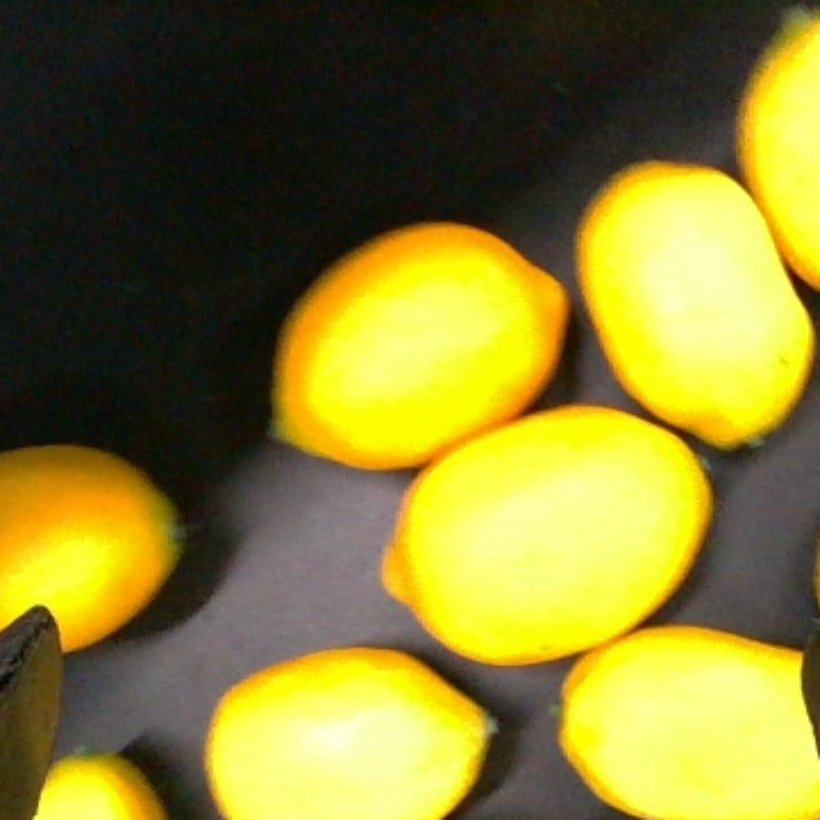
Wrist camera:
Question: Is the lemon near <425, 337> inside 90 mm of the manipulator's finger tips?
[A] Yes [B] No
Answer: B

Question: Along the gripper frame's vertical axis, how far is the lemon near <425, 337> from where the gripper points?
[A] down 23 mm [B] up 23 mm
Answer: A

